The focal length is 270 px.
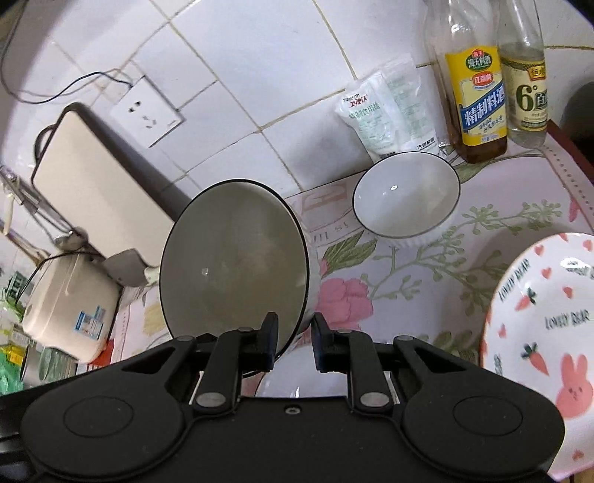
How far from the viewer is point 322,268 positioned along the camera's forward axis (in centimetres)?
34.6

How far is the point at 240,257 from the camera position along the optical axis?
0.166 m

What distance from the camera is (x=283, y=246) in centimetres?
15.2

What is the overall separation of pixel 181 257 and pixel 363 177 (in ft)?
0.745

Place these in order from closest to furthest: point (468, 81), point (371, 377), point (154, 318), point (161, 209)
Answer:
point (371, 377), point (468, 81), point (161, 209), point (154, 318)

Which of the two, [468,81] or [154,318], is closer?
[468,81]

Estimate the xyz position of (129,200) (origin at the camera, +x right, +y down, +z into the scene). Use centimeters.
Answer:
(-28.3, -9.9, 41.3)

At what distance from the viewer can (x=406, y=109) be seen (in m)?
0.285

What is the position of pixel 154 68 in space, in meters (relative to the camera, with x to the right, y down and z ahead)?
(-0.182, -0.249, 0.268)

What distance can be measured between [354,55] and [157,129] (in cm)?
29.2

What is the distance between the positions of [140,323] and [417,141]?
584 mm

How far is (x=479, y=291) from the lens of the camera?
22.9cm

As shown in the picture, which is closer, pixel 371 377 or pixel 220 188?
pixel 371 377

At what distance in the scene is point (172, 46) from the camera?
0.246 m

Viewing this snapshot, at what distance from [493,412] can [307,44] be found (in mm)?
358

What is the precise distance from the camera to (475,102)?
23.1 cm

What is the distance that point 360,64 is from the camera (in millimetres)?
272

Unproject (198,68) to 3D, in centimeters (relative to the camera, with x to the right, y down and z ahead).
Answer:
(-12.1, -24.1, 27.7)

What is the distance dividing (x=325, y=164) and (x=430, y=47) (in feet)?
0.785

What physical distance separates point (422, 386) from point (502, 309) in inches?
7.00

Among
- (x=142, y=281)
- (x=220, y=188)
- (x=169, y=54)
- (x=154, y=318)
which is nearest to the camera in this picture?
(x=220, y=188)

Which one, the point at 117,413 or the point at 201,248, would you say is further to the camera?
the point at 201,248

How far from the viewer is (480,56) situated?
18.3 cm
